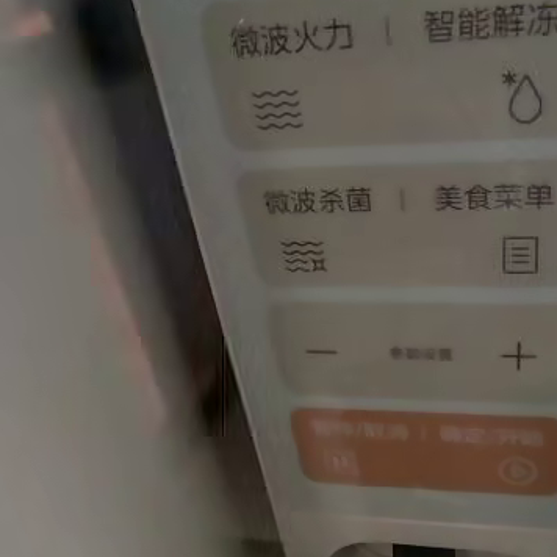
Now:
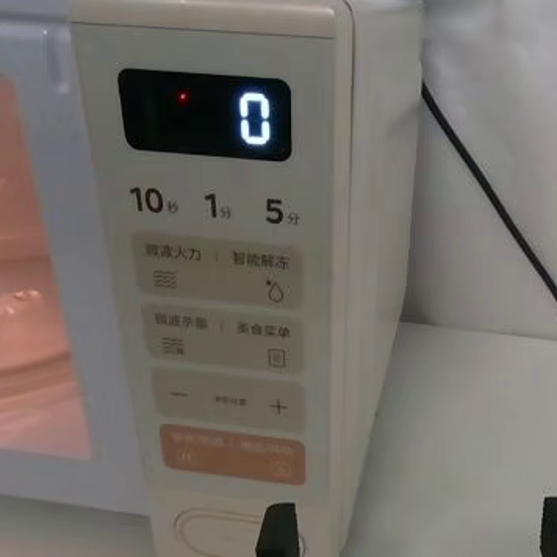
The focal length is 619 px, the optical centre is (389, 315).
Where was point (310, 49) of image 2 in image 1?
out of view
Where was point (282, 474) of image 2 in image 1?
[519, 480]
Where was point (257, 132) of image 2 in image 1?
out of view
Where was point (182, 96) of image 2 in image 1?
out of view
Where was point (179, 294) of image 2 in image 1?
[310, 141]
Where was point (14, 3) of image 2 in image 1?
out of view
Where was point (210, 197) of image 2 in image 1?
out of view
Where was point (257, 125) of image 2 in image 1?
out of view
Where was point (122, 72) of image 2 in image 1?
out of view
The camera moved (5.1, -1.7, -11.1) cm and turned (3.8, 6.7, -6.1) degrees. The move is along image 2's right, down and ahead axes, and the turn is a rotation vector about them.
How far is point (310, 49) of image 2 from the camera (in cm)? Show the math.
Same point in image 1: out of view, so can't triangulate
Estimated depth ~ 17.1 cm
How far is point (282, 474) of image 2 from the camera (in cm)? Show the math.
Same point in image 1: (519, 480)
Lens distortion: small
Without the rotation = (519, 480) rotated by (-3.8, -6.7, 6.1) degrees = (426, 531)
Shift in x = 426 - 282 = 144 px
Pixels from centre = 426 - 389 = 37 px
Depth = (focal length * move right - pixels from centre * move ahead) / shift = (619 * 5.1 - 37 * (-11.1)) / 144 = (3156.9 - (-410.7)) / 144 = 3567.6 / 144 = 24.8 cm
